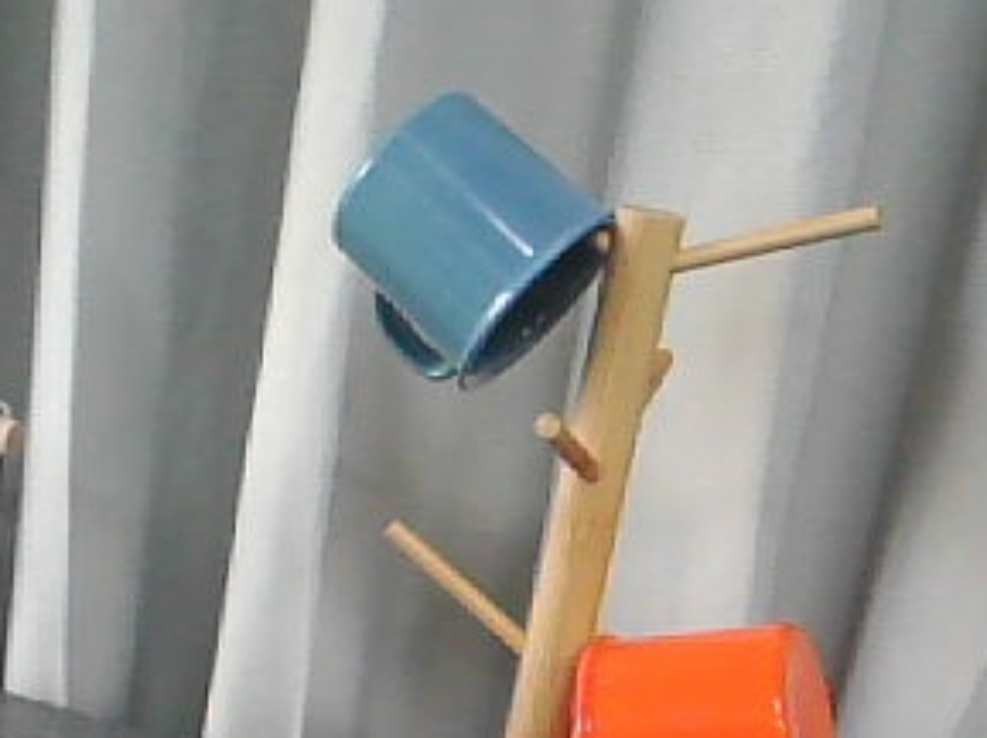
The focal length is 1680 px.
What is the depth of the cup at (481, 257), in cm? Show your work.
Actual size ≈ 8.0 cm
Edge pixels: (377, 153), (551, 327)
Size in the image = √((551 − 377)² + (327 − 153)²) = 246 px
Depth = focal length × actual size ÷ size in the image = 1680 × 8.0 ÷ 246 = 54.6 cm
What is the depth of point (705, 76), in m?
0.630
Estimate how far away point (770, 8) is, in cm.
60.8
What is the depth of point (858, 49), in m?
0.598
